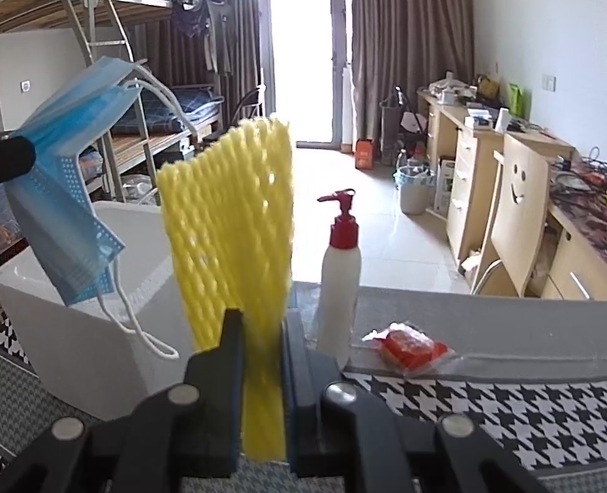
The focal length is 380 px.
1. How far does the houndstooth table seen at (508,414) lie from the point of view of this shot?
Roughly 33.9cm
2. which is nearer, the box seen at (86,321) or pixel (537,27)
The box seen at (86,321)
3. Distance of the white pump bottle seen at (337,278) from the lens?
Roughly 35.5cm
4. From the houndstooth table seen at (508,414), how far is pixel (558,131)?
Roughly 194.5cm
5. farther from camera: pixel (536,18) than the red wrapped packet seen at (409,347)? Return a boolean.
True
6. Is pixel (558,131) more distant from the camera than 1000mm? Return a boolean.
True
